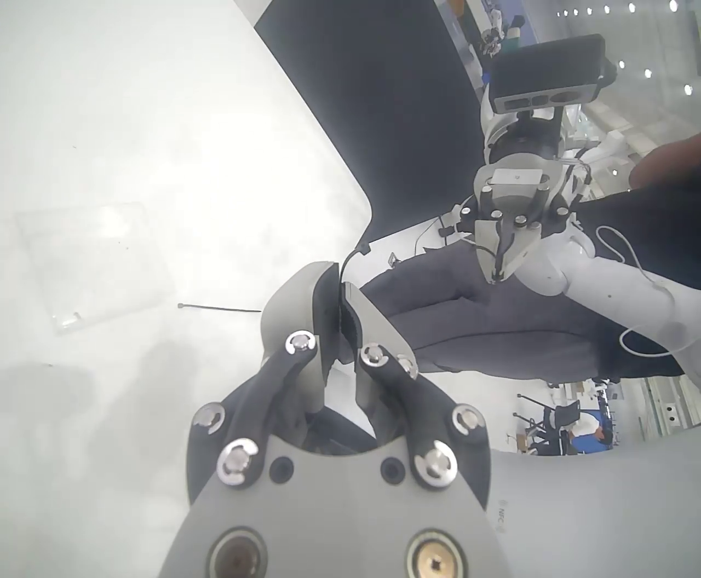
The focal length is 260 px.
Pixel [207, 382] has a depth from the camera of 284 mm.
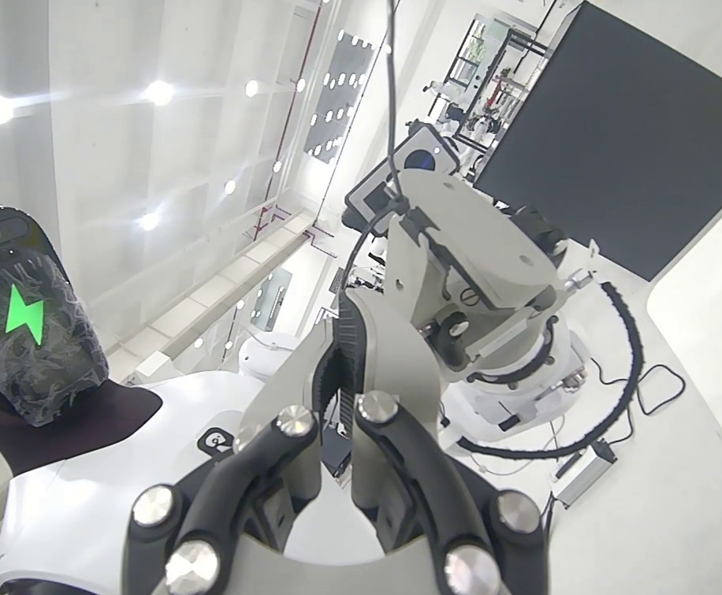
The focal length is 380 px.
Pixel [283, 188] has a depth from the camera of 6789 mm.
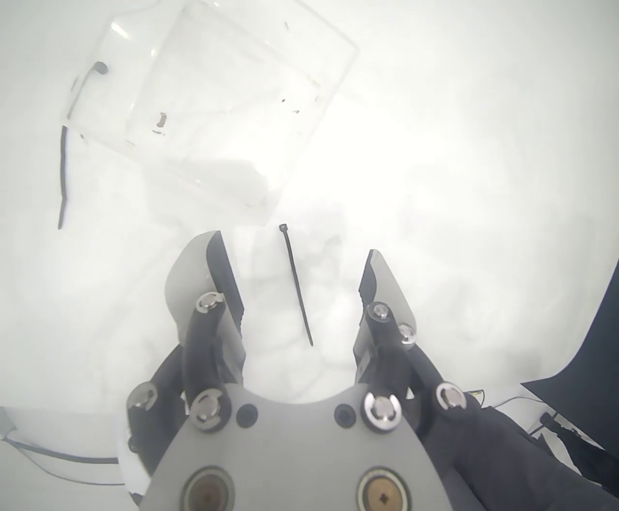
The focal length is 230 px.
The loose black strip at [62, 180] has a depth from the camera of 121 mm.
